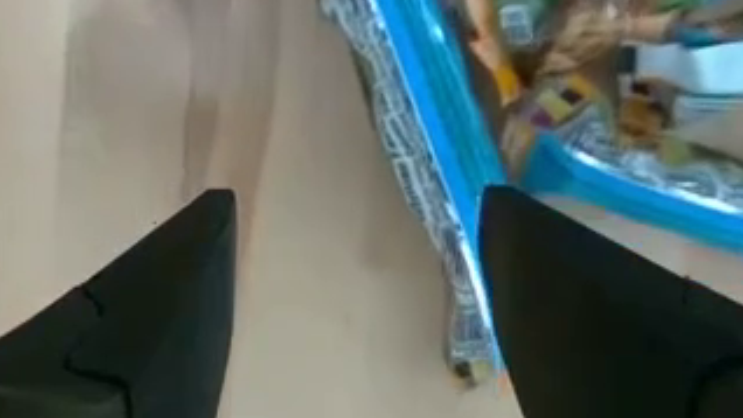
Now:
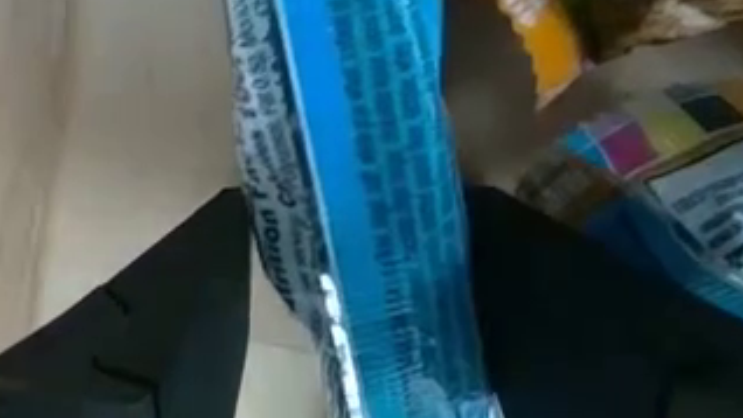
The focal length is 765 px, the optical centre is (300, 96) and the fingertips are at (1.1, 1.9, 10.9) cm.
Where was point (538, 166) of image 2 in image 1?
[505, 137]
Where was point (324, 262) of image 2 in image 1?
[436, 175]
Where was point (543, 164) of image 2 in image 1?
[507, 135]
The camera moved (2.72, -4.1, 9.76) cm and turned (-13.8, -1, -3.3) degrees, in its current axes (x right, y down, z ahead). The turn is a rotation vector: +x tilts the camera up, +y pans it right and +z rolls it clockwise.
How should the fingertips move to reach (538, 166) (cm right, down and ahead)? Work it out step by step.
In image 1: (505, 137)
Lens distortion: small
With the camera's turn undone = (505, 137) rotated by (13.8, 1, 3.3) degrees = (525, -37)
Parallax in y = -37 - 166 = -203 px
Pixels from centre = -37 - 96 = -133 px
Depth = (focal length * move down - pixels from centre * move ahead) / parallax = (765 * (-4.1) - (-133) * 9.76) / (-203) = (-3136.5 - (-1298.08)) / (-203) = -1838.42 / (-203) = 9.1 cm
Right of the camera = (x - centre x) * depth / focal length = (538 - 300) * 9.1 / 765 = 2.8 cm
Down from the camera = (y - centre y) * depth / focal length = (166 - 96) * 9.1 / 765 = 0.8 cm
From the fingertips = (right, down, depth) - fingertips = (2.8, 0.8, 9.1) - (1.1, 1.9, 10.9) = (1.7, -1.1, -1.8) cm
Between the fingers? maybe
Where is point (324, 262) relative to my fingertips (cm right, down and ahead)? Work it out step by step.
In image 1: (436, 175)
Lens distortion: small
With the camera's turn undone = (436, 175) rotated by (13.8, 1, 3.3) degrees = (451, -2)
Parallax in y = -2 - 262 = -264 px
Pixels from centre = -2 - 96 = -98 px
Depth = (focal length * move down - pixels from centre * move ahead) / parallax = (765 * (-4.1) - (-98) * 9.76) / (-264) = (-3136.5 - (-956.48)) / (-264) = -2180.02 / (-264) = 8.3 cm
Right of the camera = (x - centre x) * depth / focal length = (324 - 300) * 8.3 / 765 = 0.3 cm
Down from the camera = (y - centre y) * depth / focal length = (262 - 96) * 8.3 / 765 = 1.8 cm
From the fingertips = (right, down, depth) - fingertips = (0.3, 1.8, 8.3) - (1.1, 1.9, 10.9) = (-0.8, -0.1, -2.6) cm
Between the fingers? yes
